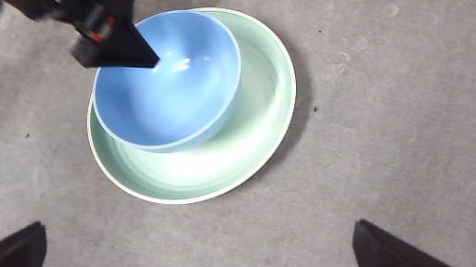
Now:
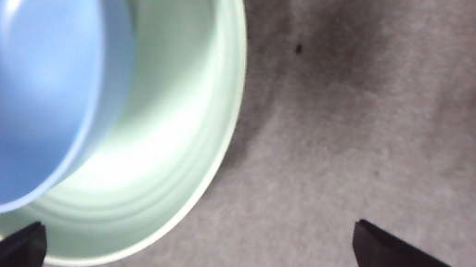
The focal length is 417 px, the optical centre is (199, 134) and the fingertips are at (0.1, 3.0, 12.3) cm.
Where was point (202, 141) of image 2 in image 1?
[261, 148]
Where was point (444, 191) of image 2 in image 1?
[386, 173]
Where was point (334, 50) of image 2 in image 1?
[332, 110]
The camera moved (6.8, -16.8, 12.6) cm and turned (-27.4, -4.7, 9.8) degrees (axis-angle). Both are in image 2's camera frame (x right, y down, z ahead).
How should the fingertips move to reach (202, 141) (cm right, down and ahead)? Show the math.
Same point in image 1: (261, 148)
Lens distortion: small
With the camera's turn undone = (261, 148) rotated by (27.4, 4.7, -9.8) degrees = (289, -82)
Shift in y = -82 - 141 = -223 px
Pixels from centre = -82 - 134 = -216 px
Depth = (focal length · move down - pixels from centre · move ahead) / shift = (417 · (-16.8) - (-216) · 12.6) / (-223) = (-7005.6 - (-2721.6)) / (-223) = -4284 / (-223) = 19.2 cm
Right of the camera = (x - centre x) · depth / focal length = (202 - 199) · 19.2 / 417 = 0.1 cm
Down from the camera = (y - centre y) · depth / focal length = (141 - 134) · 19.2 / 417 = 0.3 cm
Offset = (right, down, depth) - fingertips = (0.1, 0.3, 19.2) - (0.1, 3.0, 12.3) = (0.0, -2.7, 6.9) cm
Between the fingers? no
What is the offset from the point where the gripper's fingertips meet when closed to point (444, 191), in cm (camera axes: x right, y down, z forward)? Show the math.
Same point in image 1: (386, 173)
Lens distortion: small
With the camera's turn undone = (386, 173) rotated by (27.4, 4.7, -9.8) degrees = (436, -79)
Shift in y = -79 - 191 = -270 px
Pixels from centre = -79 - 134 = -213 px
Depth = (focal length · move down - pixels from centre · move ahead) / shift = (417 · (-16.8) - (-213) · 12.6) / (-270) = (-7005.6 - (-2683.8)) / (-270) = -4321.8 / (-270) = 16.0 cm
Right of the camera = (x - centre x) · depth / focal length = (444 - 199) · 16.0 / 417 = 9.4 cm
Down from the camera = (y - centre y) · depth / focal length = (191 - 134) · 16.0 / 417 = 2.2 cm
Offset = (right, down, depth) - fingertips = (9.4, 2.2, 16.0) - (0.1, 3.0, 12.3) = (9.3, -0.8, 3.7) cm
Between the fingers? no
